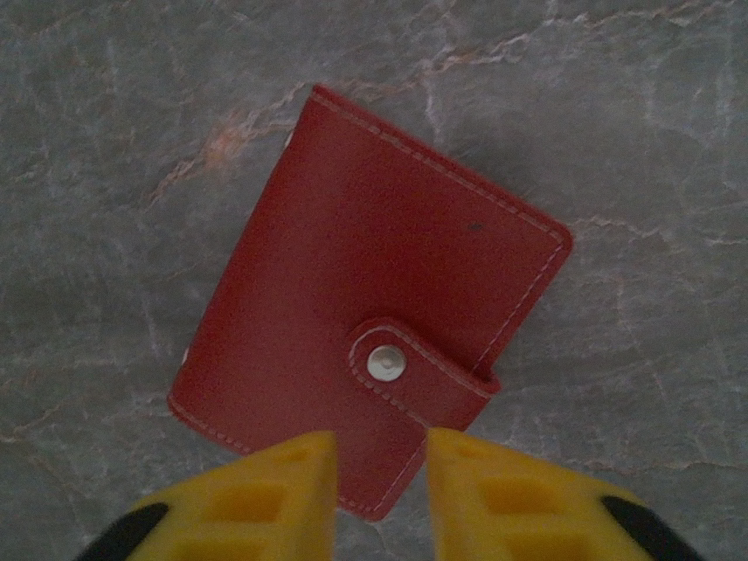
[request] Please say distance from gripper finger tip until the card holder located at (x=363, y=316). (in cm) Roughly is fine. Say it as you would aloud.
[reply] Four centimetres.
